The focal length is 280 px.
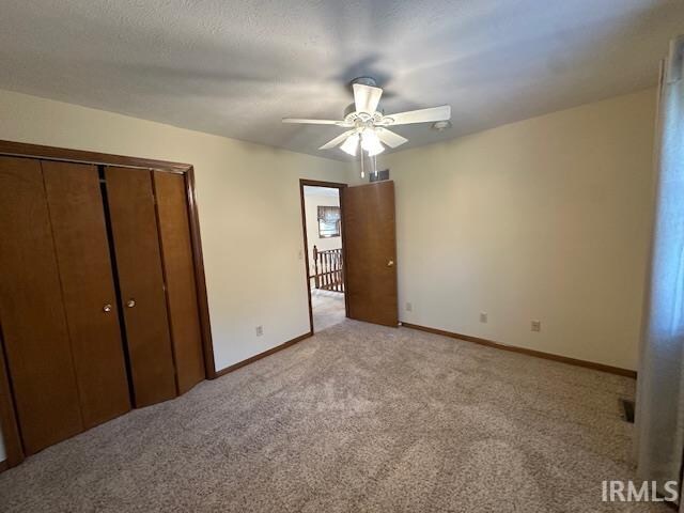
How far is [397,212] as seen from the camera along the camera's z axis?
376 cm

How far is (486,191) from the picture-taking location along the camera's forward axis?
3.00 m

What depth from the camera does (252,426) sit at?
2.03m

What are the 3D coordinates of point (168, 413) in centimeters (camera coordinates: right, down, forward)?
(-139, 126, 224)

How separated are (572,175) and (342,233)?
269cm

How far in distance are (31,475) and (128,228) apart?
1.64 meters

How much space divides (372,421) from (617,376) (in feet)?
7.22

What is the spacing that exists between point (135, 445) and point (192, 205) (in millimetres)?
1856

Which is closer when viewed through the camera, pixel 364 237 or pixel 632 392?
pixel 632 392

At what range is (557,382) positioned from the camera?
2381 mm

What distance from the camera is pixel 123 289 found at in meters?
2.21

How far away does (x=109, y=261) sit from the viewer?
7.02 ft

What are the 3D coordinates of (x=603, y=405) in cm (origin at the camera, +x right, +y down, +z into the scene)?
(192, 109, 205)

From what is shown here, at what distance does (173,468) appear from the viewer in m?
1.70

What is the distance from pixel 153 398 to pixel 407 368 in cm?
227

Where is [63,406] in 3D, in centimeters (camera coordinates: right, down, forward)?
(-196, 105, 196)

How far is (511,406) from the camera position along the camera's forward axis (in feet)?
6.88

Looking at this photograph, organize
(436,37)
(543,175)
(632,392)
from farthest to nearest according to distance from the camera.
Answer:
(543,175), (632,392), (436,37)

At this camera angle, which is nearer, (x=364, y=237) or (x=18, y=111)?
(x=18, y=111)

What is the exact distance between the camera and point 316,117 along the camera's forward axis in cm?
239

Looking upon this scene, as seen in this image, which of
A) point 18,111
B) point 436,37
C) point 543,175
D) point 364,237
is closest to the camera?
point 436,37

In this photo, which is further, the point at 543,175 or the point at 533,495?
the point at 543,175

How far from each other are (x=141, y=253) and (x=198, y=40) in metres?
1.66
